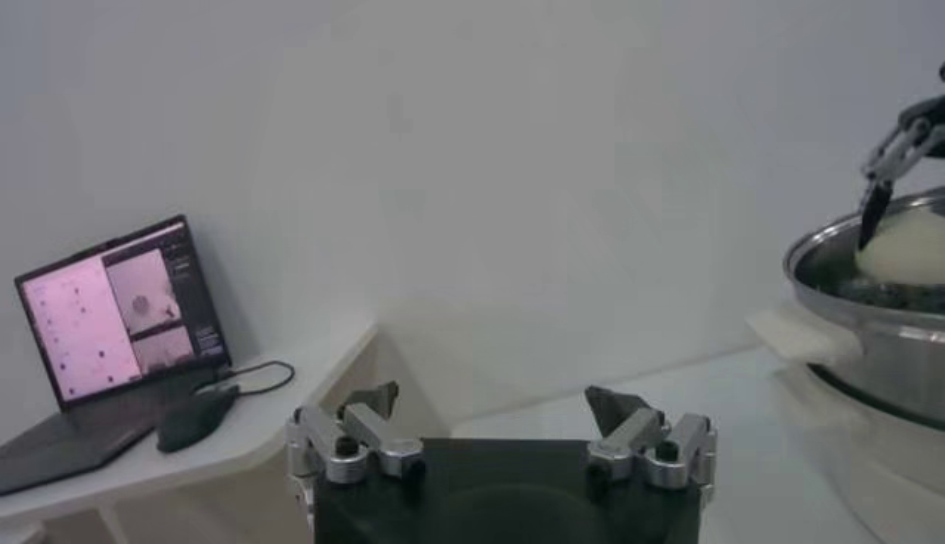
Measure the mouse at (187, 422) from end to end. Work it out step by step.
Real size ≈ 10.2 cm
Edge pixels: (158, 440), (238, 394)
Size in the image = √((238 − 158)² + (440 − 394)²) = 92 px
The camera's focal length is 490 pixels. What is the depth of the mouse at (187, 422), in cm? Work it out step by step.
Depth = focal length × real size ÷ size in the image = 490 × 10.2 ÷ 92 = 54.3 cm
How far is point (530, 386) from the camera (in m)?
0.764
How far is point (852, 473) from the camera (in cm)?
38.1
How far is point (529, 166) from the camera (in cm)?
69.2
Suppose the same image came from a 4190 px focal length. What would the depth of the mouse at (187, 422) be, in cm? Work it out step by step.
Depth = focal length × real size ÷ size in the image = 4190 × 10.2 ÷ 92 = 464.5 cm
